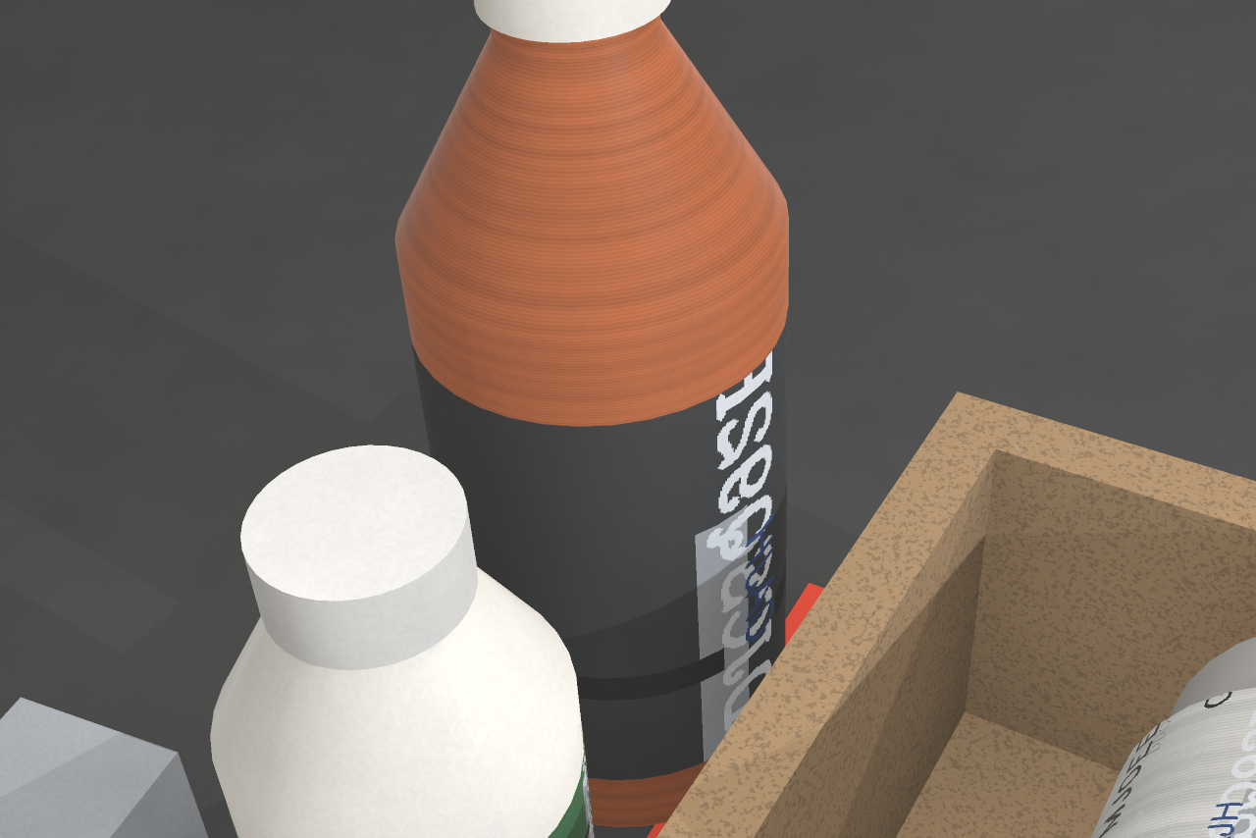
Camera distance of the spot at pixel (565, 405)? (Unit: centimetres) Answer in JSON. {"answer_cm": 26}
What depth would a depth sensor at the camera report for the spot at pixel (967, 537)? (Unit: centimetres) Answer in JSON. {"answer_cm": 30}
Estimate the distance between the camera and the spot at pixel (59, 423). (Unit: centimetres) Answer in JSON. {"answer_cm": 44}
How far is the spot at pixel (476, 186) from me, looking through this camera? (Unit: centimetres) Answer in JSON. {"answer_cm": 25}
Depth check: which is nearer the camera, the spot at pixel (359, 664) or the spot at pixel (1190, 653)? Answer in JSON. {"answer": "spot at pixel (359, 664)"}
